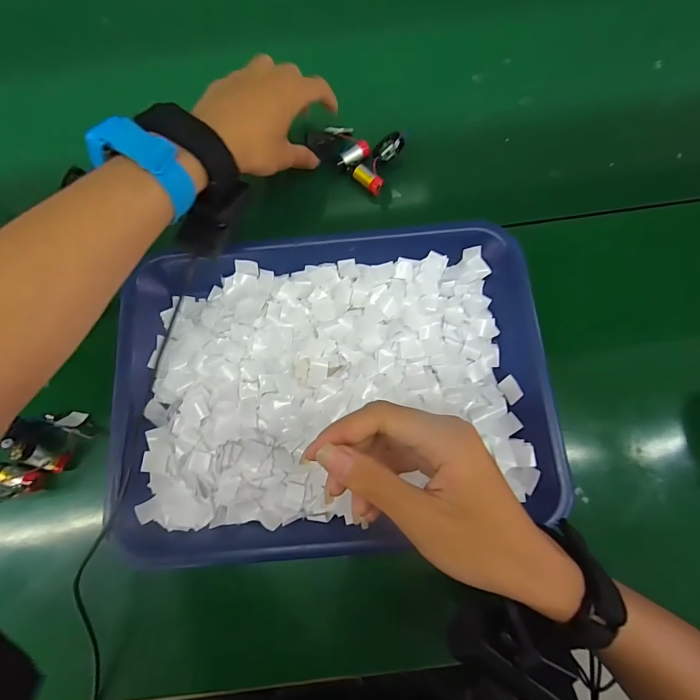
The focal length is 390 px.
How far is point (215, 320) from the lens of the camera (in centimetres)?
34.4

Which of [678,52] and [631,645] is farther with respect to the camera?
[678,52]

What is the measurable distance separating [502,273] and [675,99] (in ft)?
0.942

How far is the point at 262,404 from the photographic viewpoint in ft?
1.038

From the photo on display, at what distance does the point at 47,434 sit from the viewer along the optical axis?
326mm

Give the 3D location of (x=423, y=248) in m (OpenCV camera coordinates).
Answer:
(0.064, -0.089, 0.341)

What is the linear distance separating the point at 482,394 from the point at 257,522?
202mm

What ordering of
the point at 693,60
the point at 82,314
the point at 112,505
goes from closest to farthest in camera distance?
the point at 82,314 → the point at 112,505 → the point at 693,60

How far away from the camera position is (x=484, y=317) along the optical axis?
330mm

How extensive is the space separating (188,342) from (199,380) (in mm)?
37

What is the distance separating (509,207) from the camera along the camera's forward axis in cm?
51.3

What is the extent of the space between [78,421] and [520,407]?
365 millimetres

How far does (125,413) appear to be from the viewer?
306mm

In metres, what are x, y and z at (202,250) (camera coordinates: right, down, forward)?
(-0.112, -0.076, 0.297)

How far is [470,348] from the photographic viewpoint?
0.327m

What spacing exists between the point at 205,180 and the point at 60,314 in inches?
4.72

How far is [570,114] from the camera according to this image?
44.8 centimetres

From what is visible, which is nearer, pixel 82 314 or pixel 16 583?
pixel 82 314

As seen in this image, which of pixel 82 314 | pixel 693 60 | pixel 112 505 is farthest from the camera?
pixel 693 60

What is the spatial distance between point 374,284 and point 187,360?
0.173 metres

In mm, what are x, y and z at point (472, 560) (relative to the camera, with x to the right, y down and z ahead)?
(59, 101, 187)

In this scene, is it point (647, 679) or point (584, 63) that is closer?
point (647, 679)

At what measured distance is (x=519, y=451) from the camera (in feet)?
0.986
